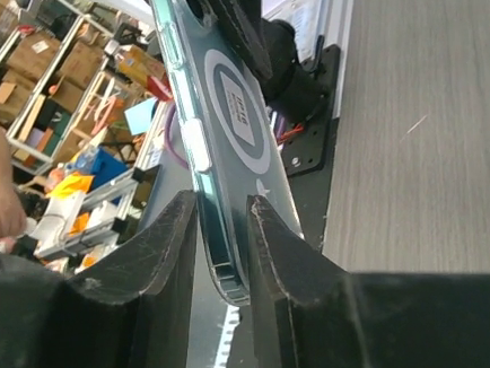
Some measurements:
Approach-axis distance from fingertips to the phone, please.
A) 2 cm
B) 4 cm
-> A
